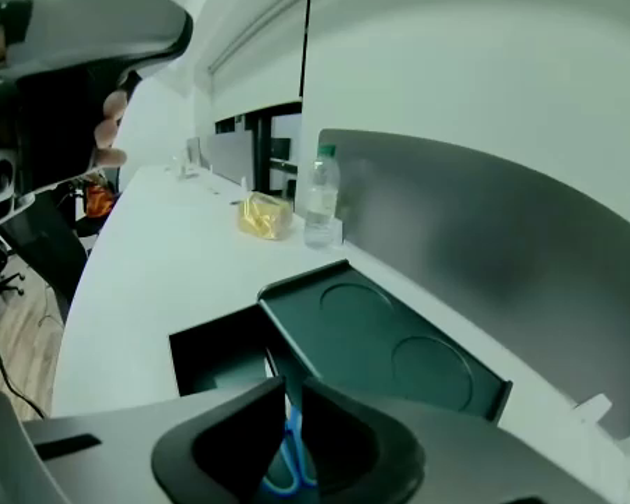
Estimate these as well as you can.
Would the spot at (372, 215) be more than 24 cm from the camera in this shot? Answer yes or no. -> Yes.
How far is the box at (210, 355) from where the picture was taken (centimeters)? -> That's 21.2 cm.
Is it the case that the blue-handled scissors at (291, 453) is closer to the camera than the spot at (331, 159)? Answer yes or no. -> Yes.
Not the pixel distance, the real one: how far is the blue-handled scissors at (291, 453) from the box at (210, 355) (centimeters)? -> Close to 14.0 cm.
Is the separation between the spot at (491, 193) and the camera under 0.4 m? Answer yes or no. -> Yes.
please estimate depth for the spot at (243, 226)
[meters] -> Roughly 0.538 m.
